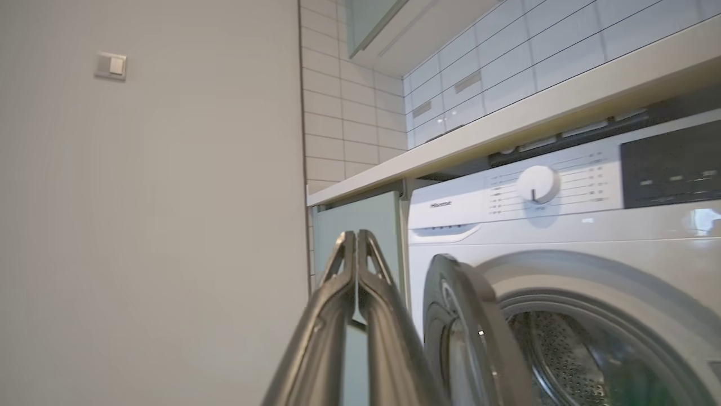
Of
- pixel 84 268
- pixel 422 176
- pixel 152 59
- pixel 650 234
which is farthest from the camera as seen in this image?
pixel 152 59

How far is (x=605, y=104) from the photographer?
0.351 meters

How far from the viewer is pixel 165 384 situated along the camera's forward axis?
0.866 m

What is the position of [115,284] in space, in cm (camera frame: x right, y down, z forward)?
(-76.4, 25.7, 84.1)

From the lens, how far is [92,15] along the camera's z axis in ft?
2.906

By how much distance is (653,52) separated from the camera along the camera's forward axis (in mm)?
293

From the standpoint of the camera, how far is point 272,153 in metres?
1.125

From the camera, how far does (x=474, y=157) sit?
1.849 feet

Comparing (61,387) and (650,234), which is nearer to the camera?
(650,234)

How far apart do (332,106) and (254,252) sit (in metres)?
0.729

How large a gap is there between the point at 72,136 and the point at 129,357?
72.4 cm

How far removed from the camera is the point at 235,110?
107.7 centimetres

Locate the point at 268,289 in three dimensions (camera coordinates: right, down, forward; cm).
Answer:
(-34.4, 33.5, 105.9)

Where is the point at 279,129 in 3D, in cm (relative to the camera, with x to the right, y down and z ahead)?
(-32.9, -30.7, 114.8)

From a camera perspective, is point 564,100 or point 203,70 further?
point 203,70

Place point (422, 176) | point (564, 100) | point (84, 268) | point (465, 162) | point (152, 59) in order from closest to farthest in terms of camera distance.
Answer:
point (564, 100)
point (465, 162)
point (422, 176)
point (84, 268)
point (152, 59)

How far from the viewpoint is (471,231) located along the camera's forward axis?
48.3cm

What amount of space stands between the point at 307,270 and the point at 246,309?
26.5 centimetres

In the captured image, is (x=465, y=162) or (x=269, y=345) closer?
(x=465, y=162)

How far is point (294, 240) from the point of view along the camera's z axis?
44.50 inches

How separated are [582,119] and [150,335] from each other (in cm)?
124.2

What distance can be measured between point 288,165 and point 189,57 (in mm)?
544

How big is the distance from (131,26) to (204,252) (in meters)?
0.860
